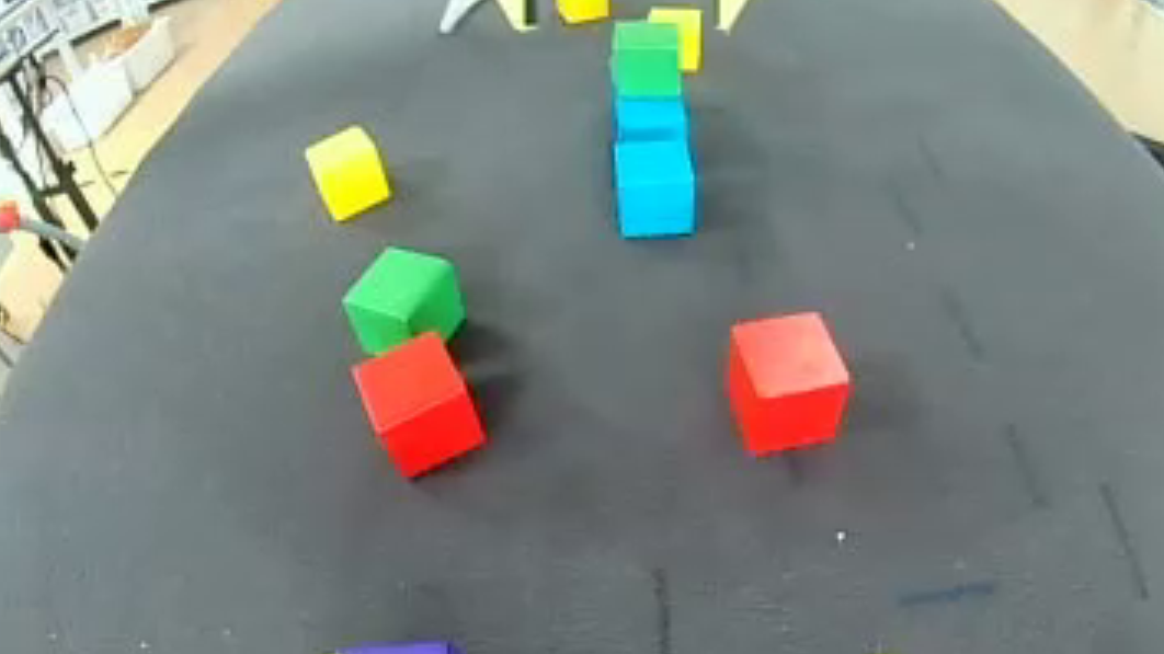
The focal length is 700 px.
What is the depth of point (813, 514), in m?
0.21
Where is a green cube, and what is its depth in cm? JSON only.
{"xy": [402, 300], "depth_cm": 22.8}
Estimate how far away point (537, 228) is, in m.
0.29
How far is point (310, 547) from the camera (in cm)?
20.8
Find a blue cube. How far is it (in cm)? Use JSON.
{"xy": [652, 172], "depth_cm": 26.5}
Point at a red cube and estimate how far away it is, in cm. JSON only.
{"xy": [790, 386], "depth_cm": 19.9}
